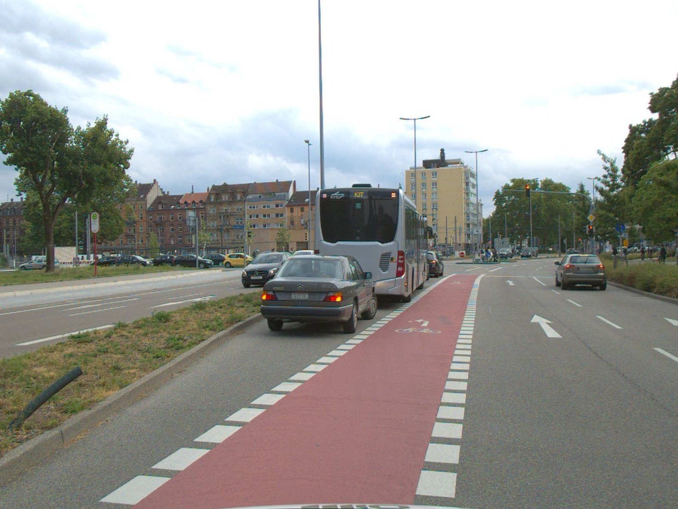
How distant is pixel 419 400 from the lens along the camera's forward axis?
7105 mm

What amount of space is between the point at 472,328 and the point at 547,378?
538 centimetres

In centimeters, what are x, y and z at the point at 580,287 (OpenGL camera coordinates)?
(1030, -135, -2947)

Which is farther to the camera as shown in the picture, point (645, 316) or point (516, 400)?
point (645, 316)

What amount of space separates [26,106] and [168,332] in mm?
34841

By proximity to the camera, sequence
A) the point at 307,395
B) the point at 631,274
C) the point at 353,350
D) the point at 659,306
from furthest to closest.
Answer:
the point at 631,274
the point at 659,306
the point at 353,350
the point at 307,395

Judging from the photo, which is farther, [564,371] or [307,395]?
[564,371]

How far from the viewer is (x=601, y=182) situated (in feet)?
118

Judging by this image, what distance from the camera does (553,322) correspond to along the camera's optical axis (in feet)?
50.9

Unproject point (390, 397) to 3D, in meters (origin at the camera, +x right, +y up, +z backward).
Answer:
(0.54, -1.45, -7.29)

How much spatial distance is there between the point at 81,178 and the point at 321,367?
37880 millimetres

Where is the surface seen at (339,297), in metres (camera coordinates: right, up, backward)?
(0.01, -0.72, -11.97)

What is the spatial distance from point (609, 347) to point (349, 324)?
14.8 feet

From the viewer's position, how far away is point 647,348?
11.2 m

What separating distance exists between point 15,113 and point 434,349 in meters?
38.4

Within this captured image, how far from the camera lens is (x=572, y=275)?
28272 mm

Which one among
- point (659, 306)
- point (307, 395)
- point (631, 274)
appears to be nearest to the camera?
point (307, 395)

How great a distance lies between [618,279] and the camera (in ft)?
108

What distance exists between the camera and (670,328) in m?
14.2

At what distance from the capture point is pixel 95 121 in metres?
43.9

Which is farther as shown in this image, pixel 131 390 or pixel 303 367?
pixel 303 367

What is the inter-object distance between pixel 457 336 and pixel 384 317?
12.6 feet

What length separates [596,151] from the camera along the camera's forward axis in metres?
36.3
